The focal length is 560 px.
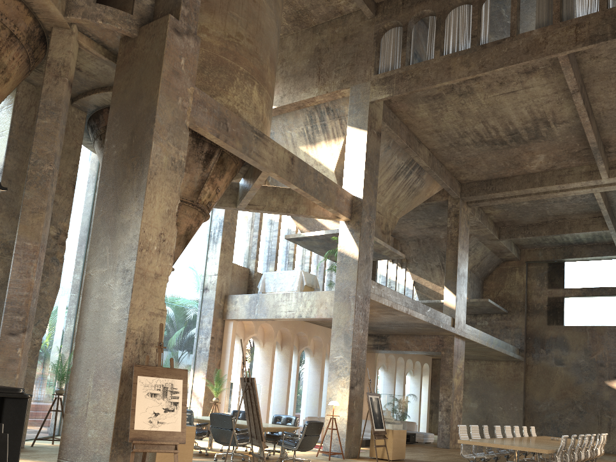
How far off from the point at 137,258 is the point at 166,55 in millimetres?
2931

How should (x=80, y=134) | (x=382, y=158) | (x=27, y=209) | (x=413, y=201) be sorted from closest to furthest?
(x=27, y=209) < (x=80, y=134) < (x=382, y=158) < (x=413, y=201)

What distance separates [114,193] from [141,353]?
7.64 feet

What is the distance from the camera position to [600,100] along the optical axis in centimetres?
1488

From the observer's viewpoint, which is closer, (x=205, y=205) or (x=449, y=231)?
(x=205, y=205)

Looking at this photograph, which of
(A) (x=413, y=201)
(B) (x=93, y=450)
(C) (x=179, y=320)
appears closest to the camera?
(B) (x=93, y=450)

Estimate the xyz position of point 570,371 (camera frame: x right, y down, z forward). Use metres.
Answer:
(12.06, 6.41, 25.23)

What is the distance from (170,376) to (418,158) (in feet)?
41.3

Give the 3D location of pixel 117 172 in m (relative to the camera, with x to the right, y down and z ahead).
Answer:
(-2.71, -0.82, 8.12)

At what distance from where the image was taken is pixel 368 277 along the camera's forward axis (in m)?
13.9

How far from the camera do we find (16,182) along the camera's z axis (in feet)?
32.2

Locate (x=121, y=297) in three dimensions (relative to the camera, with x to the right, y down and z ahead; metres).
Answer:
(-2.45, 0.87, 7.32)

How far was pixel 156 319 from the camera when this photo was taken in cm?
749

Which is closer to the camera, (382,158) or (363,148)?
(363,148)

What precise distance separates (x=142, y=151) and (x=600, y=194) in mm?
16553

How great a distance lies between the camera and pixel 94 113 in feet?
36.5

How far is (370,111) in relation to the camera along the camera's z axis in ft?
48.3

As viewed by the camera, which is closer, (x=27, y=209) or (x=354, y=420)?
(x=27, y=209)

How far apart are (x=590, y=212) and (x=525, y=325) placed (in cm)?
696

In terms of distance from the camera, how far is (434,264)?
26115 millimetres

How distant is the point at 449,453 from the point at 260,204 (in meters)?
9.43

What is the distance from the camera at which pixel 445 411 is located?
18447 mm

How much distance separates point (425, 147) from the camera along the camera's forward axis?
18.1 meters
